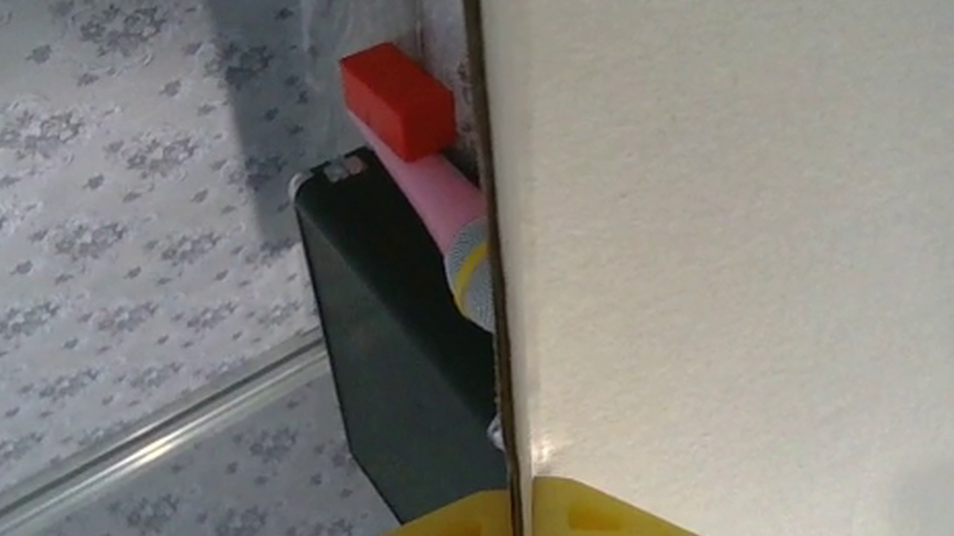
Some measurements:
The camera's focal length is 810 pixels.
1. I need the length of the red block at (398, 99). No need to be exact. Reply in plain English.
Best guess, 66 millimeters.
2. Any idea how wide the red block at (398, 99) is? No need to be exact. Reply in plain English.
That'd be about 38 millimeters.
